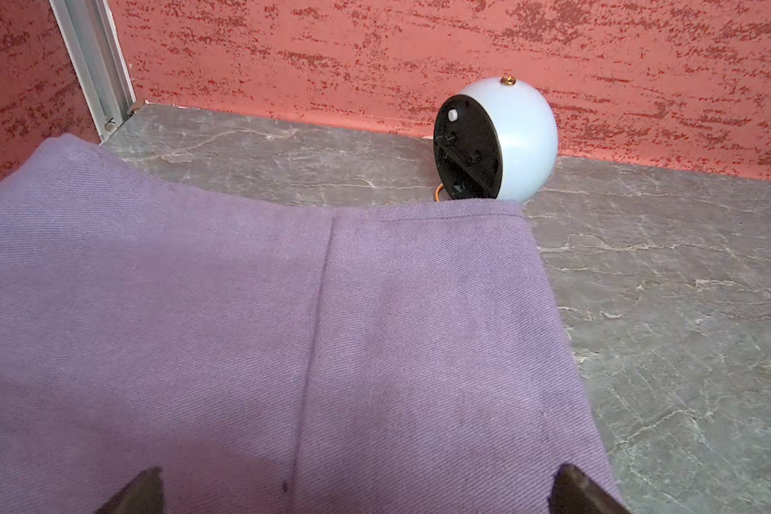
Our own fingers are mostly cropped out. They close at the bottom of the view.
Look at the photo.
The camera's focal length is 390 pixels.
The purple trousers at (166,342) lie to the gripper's left.
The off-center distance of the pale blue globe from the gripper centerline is 0.108 m to the right.
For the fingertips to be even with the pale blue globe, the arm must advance 0.198 m.
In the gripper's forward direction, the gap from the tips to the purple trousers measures 0.104 m.
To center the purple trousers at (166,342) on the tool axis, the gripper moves 0.097 m to the left and 0.036 m down.
